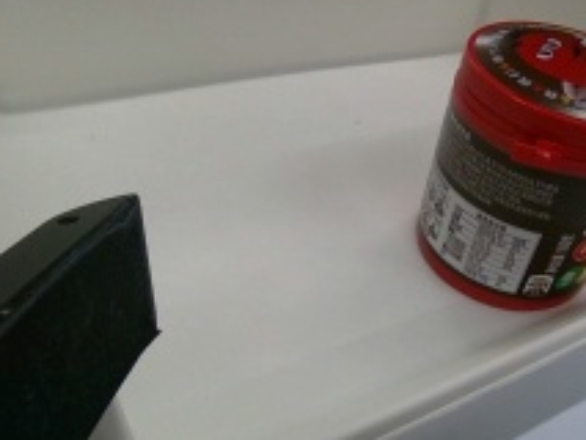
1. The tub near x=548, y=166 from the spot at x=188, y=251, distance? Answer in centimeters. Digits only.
11.8
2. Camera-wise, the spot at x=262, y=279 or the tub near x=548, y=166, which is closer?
tub near x=548, y=166
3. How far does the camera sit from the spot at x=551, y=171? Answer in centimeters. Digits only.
15.4
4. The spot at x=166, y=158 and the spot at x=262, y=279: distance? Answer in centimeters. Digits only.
7.2
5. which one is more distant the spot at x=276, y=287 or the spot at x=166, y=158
spot at x=166, y=158
